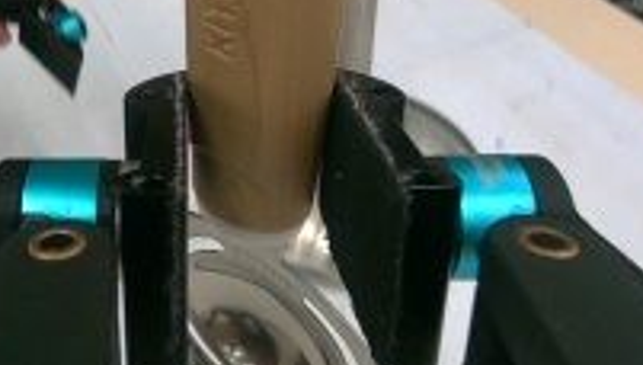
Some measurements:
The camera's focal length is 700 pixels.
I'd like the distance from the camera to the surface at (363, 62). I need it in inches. approx. 12.9 inches
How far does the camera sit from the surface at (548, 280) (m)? approx. 0.068 meters
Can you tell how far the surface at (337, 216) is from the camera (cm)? approx. 10.6 centimeters
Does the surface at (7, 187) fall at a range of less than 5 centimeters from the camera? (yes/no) no
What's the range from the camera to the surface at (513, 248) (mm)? approx. 72 millimeters
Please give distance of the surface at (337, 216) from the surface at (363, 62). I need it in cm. approx. 23.1 centimeters
